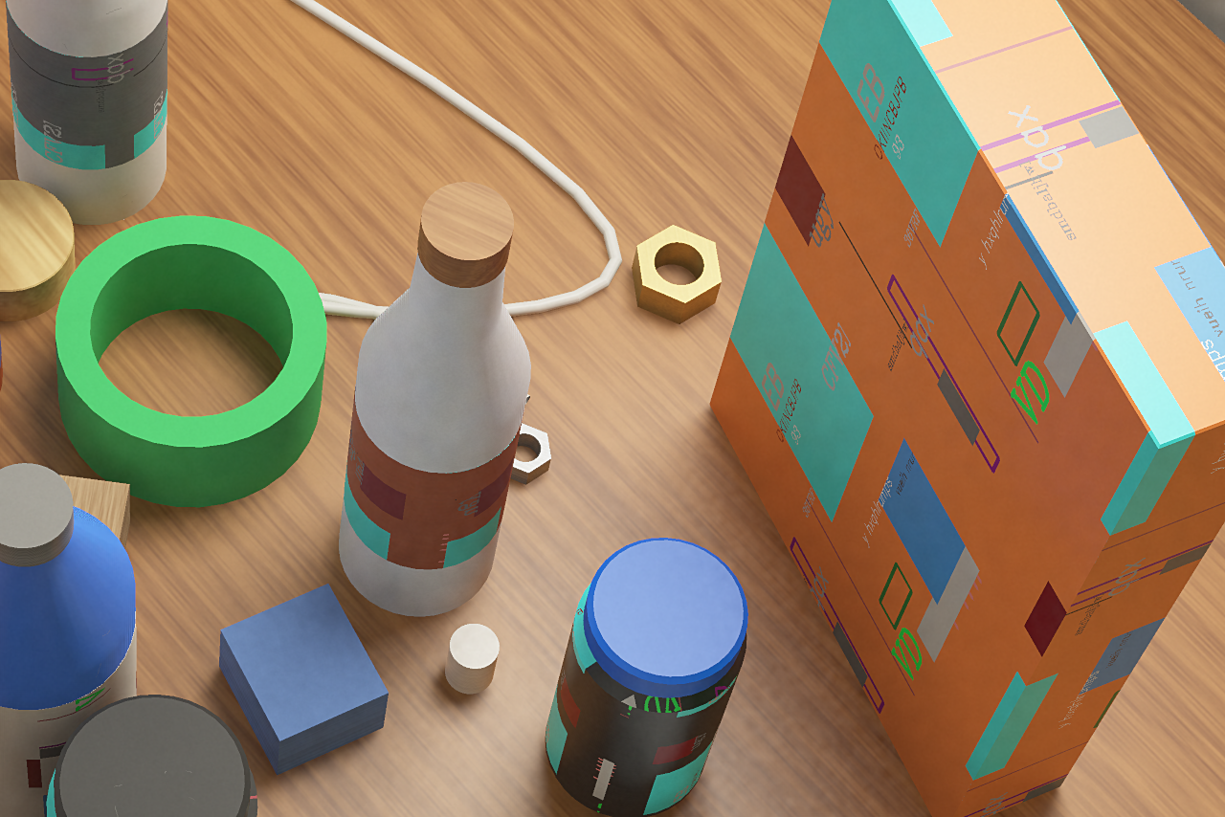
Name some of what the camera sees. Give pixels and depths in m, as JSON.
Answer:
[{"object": "nut", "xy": [682, 254], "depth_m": 1.314}, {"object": "block", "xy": [302, 678], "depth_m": 1.177}]

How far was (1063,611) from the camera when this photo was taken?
1048 millimetres

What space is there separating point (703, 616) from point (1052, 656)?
0.119m

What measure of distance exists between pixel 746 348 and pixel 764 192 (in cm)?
13.0

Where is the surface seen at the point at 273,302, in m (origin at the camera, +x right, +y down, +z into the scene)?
(-0.131, -0.041, 1.252)

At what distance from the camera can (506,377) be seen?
3.629 ft

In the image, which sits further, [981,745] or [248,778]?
[981,745]

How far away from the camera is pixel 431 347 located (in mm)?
1085

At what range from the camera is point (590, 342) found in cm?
129.9

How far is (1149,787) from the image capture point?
1.232 m

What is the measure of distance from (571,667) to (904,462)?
136 millimetres

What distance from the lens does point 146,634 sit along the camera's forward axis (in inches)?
47.72

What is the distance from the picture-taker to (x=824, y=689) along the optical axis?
1236mm

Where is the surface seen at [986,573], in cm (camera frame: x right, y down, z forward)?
(12.6, 5.6, 109.5)

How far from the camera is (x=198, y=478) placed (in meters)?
1.221

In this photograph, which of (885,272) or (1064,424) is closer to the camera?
(1064,424)

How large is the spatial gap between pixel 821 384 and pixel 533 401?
0.152 meters

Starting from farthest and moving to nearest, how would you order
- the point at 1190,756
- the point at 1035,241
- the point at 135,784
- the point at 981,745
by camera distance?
the point at 1190,756 → the point at 981,745 → the point at 135,784 → the point at 1035,241
